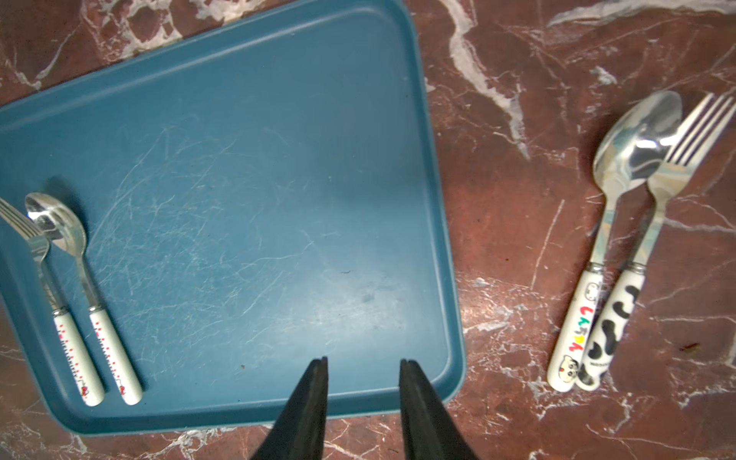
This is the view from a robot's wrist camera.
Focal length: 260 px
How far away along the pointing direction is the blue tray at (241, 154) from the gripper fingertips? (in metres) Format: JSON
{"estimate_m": 0.124}
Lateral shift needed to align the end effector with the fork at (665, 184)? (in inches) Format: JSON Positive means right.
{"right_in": 7.4}
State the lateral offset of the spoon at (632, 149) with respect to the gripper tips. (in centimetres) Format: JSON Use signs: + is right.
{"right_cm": 15.4}
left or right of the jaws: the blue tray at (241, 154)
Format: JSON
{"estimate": "left"}
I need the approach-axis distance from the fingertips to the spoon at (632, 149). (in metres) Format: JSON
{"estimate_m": 0.089}
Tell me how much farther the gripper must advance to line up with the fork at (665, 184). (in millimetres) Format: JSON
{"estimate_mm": 93}
